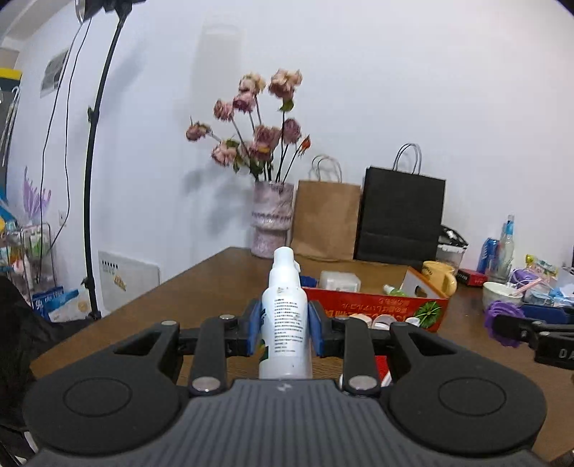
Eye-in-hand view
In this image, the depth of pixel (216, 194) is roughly 97.2 centimetres.
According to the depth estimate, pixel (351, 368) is 6.8 centimetres from the camera.
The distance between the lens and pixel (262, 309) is 14.2 centimetres.
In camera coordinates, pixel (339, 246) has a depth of 82.5 centimetres.
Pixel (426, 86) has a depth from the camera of 74.8 centimetres.
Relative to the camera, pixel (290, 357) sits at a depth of 11.4 centimetres.
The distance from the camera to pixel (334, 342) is 9.9 centimetres.
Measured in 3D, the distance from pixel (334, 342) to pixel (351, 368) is 3.2 centimetres.
